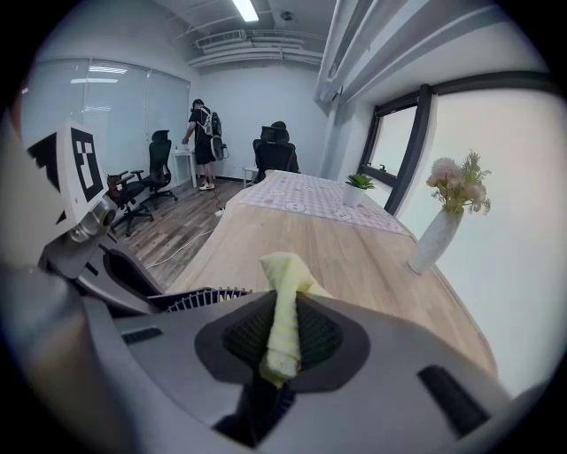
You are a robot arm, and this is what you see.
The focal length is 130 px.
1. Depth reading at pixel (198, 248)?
121.6 cm.
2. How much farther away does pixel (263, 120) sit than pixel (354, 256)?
204.4 cm.
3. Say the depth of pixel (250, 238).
31.1 cm.
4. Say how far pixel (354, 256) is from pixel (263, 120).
316.2 cm.
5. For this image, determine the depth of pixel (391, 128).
108.9 cm.
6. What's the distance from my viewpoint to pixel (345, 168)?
178.6 cm.
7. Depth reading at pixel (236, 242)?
29.0 cm.
